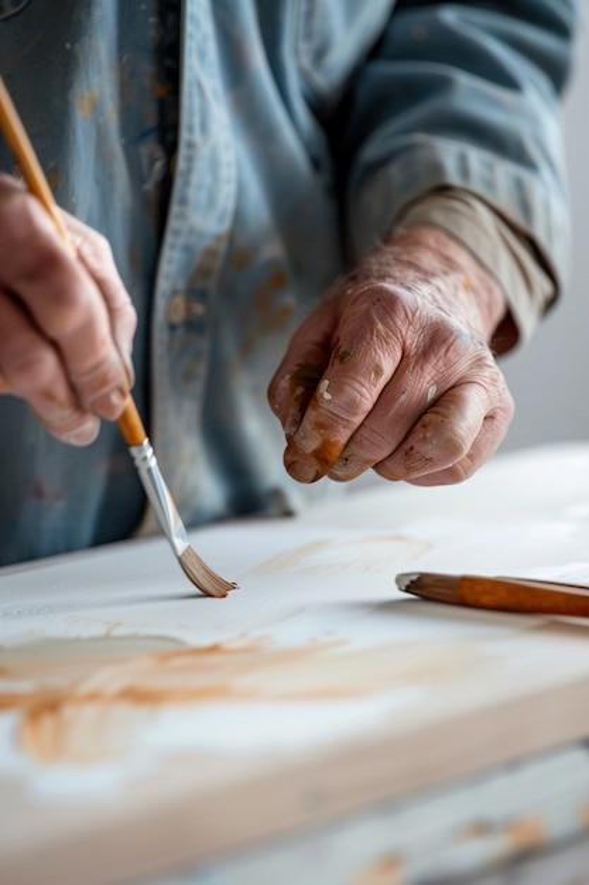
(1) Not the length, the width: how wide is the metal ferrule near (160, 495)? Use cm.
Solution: roughly 0.9 cm
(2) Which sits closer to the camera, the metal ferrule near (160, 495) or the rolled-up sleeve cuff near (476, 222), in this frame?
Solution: the metal ferrule
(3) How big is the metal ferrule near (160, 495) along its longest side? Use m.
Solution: roughly 0.055 m
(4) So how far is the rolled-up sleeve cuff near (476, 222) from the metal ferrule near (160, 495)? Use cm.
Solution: roughly 30.1 cm
